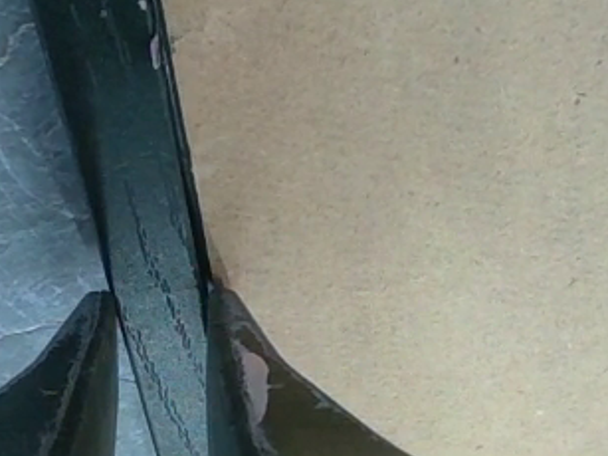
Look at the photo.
closest to cam between point (573,393) and point (408,173)? Point (408,173).
the depth at point (58,403)? (in mm) 91mm.
Give me the depth of the brown backing board near (585,82). (in mm) 133mm.
120mm: is point (195,383) farther than that from the camera? (Y/N) Y.
distance camera point (163,266)
(in mm) 147mm.
distance from camera to point (529,102)? (in mm) 134mm.
